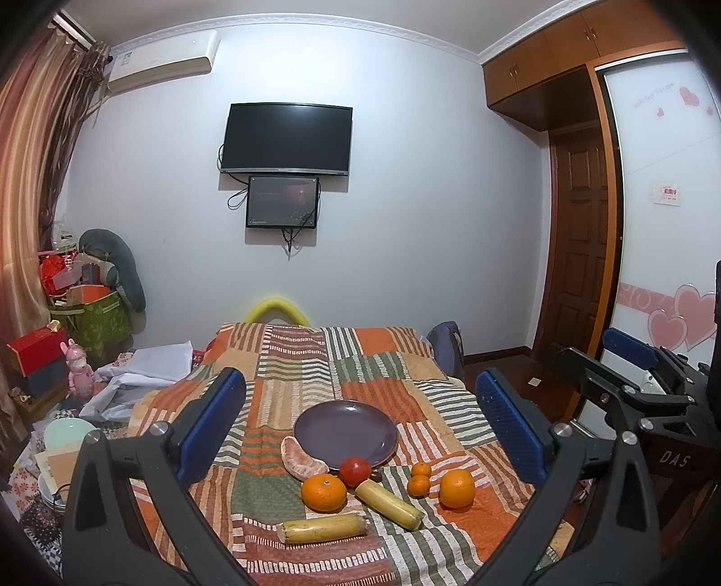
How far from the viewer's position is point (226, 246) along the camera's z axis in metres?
1.45

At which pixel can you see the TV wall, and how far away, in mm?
(406,226), 1677 mm

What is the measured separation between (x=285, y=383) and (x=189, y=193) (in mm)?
1326

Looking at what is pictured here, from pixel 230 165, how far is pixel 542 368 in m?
2.67

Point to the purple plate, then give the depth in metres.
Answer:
(346, 426), 0.500 metres

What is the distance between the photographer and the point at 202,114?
1.22m

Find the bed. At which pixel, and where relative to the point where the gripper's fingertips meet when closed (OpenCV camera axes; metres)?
(383, 361), offset (0.063, 0.166, 0.639)

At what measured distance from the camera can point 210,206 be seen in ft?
4.50

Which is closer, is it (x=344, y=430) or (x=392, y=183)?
(x=344, y=430)

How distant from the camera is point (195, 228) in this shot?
137.4 cm

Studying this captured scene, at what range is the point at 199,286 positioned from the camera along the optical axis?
56.91 inches

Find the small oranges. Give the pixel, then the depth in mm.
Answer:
[419, 478], 350 mm

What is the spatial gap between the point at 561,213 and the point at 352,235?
66.73 inches

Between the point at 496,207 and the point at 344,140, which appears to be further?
the point at 496,207

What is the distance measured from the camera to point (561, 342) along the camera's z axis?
1768 millimetres

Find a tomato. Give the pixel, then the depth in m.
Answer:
(354, 471), 0.341 m

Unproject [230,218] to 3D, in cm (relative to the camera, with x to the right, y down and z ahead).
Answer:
(-74.8, -40.9, 142.0)

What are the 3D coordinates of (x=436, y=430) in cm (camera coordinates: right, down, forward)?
(15.4, 28.7, 50.4)

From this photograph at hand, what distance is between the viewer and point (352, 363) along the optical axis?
76.5 centimetres

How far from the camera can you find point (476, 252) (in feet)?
6.05

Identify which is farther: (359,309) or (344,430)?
(359,309)

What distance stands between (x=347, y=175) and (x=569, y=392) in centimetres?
211.6
